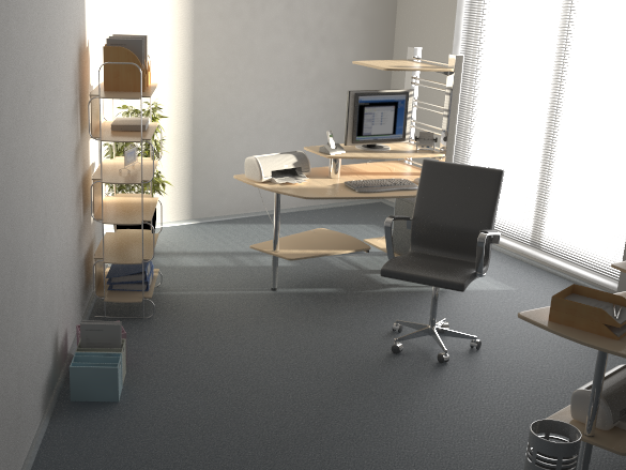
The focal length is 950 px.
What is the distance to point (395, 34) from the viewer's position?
8518 mm

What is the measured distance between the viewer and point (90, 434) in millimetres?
4448

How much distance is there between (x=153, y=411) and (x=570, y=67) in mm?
4142

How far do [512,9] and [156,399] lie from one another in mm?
4269

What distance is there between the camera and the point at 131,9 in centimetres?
720

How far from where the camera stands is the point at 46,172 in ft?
14.9

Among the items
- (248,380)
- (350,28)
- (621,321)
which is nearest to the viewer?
(621,321)

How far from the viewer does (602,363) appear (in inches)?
159

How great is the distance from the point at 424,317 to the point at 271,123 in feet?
8.78

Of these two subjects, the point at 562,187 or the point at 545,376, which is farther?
the point at 562,187

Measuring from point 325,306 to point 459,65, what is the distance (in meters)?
1.89

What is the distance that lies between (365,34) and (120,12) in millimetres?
2247

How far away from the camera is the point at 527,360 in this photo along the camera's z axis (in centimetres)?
558

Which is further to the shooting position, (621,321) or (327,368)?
(327,368)

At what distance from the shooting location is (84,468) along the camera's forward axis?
415 cm

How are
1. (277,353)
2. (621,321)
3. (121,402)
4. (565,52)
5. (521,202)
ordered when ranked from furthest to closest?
1. (521,202)
2. (565,52)
3. (277,353)
4. (121,402)
5. (621,321)

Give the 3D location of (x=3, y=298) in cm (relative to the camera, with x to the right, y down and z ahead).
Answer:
(-123, 25, 370)

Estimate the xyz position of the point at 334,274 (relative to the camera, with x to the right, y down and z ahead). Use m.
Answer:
(0.15, 0.29, 6.87)

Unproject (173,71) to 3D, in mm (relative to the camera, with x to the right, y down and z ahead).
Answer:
(-1100, -1289, 7518)

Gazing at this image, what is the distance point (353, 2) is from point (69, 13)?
3.58 metres

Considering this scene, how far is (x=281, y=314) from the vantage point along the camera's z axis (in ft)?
19.9

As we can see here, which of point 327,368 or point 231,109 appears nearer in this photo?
point 327,368

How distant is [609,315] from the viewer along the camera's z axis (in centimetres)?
401
